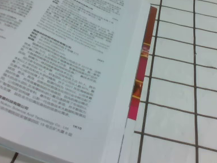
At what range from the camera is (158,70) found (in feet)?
1.233

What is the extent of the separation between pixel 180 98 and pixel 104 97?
0.083 meters

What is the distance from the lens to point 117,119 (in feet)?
0.995

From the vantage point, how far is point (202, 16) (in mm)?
480

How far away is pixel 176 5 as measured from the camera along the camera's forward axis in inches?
19.40

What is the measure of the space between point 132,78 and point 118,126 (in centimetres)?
6.8

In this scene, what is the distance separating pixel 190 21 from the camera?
46.6cm

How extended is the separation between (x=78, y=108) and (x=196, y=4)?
283 mm

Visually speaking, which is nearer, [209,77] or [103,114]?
[103,114]

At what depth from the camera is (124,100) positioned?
32.3cm

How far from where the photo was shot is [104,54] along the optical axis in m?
0.369

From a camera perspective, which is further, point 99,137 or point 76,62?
point 76,62

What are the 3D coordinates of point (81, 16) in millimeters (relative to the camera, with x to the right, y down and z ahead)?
(-31, -77, 408)

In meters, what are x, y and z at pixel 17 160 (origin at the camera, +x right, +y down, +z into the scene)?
(-0.071, 0.062, 0.275)

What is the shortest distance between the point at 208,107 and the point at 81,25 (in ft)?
0.546

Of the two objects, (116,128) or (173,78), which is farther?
(173,78)

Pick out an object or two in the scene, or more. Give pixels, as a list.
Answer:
- book (32,41)

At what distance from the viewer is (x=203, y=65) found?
39.9 cm
